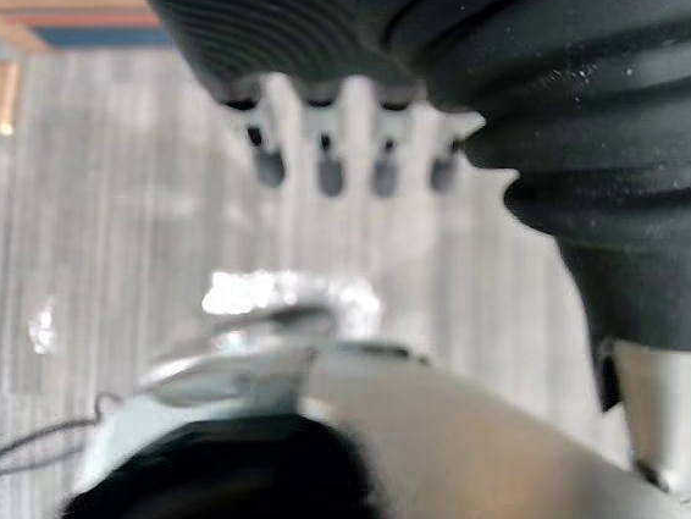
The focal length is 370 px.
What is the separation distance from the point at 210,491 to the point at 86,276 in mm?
591

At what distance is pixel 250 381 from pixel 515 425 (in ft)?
0.22

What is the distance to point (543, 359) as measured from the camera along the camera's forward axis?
587 millimetres

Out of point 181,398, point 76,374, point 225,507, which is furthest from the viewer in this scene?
point 76,374

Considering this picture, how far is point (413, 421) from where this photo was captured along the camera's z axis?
8.5cm

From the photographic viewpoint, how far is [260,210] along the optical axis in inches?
22.37

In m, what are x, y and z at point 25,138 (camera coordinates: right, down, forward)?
(-0.479, -0.180, 0.547)

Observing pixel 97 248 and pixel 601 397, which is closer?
pixel 601 397

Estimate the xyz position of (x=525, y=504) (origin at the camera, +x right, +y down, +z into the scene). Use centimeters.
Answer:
(3.3, 4.5, 6.8)

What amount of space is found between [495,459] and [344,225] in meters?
0.51

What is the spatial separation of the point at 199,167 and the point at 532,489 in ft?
1.95

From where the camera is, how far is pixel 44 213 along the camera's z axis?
1.775 ft

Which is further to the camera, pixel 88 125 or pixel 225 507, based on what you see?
pixel 88 125

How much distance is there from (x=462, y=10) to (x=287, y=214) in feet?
1.72

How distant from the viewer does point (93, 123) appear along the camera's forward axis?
1.833ft

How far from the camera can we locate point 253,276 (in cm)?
55.7

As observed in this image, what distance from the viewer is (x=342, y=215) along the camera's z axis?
0.57m

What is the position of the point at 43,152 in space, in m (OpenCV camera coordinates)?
(-0.452, -0.160, 0.548)

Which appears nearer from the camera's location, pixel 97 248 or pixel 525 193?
pixel 525 193

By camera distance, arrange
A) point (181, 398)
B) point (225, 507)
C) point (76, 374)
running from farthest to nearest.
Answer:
point (76, 374), point (181, 398), point (225, 507)

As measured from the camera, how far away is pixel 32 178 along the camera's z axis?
0.54 meters

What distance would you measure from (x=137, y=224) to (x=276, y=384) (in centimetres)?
54.9

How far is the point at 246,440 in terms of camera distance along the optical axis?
80 mm
